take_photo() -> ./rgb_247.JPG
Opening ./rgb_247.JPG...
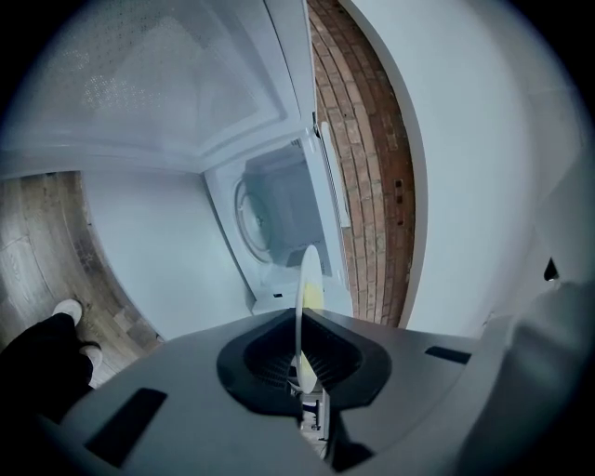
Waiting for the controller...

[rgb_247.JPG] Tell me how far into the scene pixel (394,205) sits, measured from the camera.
around 59.0 centimeters
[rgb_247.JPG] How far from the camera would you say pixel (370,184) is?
around 57.1 centimeters
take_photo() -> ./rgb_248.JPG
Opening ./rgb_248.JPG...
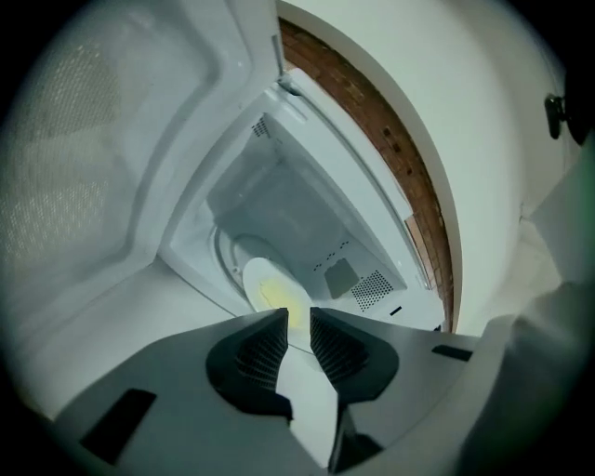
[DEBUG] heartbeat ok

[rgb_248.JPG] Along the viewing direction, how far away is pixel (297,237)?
around 40.2 centimeters
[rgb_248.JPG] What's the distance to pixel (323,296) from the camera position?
around 31.6 centimeters
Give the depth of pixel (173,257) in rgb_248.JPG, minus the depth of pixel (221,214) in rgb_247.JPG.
-13.5 centimeters
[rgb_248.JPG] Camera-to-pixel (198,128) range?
around 6.6 centimeters
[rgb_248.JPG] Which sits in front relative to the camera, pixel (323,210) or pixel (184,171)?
pixel (184,171)
